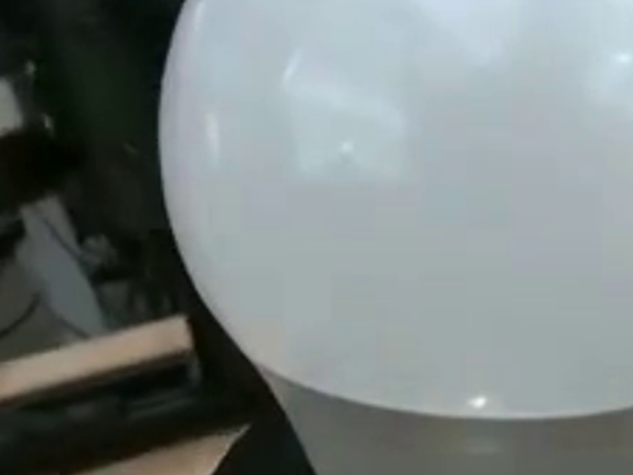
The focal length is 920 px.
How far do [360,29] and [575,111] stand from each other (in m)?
0.015

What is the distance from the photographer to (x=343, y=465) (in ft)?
0.243

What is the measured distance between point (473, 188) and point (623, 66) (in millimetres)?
13

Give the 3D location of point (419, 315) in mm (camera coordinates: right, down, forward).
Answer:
(7, 5, 63)

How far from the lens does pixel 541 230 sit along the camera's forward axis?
6.0cm

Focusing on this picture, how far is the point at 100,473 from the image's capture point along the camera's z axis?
1.373 feet

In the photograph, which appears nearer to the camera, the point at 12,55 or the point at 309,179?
the point at 309,179

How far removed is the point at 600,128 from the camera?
59 millimetres

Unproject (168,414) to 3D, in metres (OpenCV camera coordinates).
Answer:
(-0.065, 0.079, 0.418)

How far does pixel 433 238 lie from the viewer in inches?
2.42

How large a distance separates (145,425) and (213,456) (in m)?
0.036

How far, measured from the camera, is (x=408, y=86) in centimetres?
6.0

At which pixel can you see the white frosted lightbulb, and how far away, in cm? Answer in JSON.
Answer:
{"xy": [504, 148], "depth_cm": 6.0}

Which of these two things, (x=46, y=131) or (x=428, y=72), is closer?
(x=428, y=72)

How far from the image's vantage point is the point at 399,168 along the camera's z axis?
6.1cm

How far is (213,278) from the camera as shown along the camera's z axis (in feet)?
0.235

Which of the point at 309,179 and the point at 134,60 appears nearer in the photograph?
the point at 309,179

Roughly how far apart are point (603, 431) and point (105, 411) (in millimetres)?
387
